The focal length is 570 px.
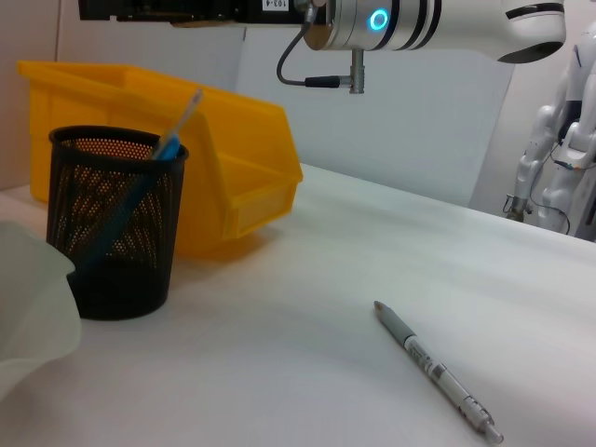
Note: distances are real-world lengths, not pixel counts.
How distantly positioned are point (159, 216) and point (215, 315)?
0.081 meters

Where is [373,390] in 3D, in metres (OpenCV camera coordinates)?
(0.049, 0.098, 0.339)

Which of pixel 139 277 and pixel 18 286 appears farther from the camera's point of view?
pixel 139 277

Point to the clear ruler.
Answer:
[188,106]

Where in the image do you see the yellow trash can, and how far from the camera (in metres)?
[234,150], 0.554 metres

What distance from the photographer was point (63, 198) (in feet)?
1.100

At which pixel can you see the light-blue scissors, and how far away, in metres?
[141, 191], 0.335 metres

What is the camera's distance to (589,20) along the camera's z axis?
2139 millimetres

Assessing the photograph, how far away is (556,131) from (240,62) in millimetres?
1534

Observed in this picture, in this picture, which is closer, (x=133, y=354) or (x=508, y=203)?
(x=133, y=354)

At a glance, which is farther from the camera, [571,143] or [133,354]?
[571,143]

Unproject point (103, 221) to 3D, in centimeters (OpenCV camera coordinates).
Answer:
(-11.1, -0.3, 33.6)

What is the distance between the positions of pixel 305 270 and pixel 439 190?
1.479ft

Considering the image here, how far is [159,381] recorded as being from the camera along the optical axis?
30.8 cm

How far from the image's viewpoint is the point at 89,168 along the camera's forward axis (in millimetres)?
322

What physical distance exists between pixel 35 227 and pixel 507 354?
380mm

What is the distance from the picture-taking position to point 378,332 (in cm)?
40.9

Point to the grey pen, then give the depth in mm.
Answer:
[438,373], 357 mm

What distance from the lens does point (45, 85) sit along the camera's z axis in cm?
46.7

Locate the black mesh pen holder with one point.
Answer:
[116, 224]

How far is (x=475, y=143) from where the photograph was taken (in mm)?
842

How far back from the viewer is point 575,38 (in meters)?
2.179
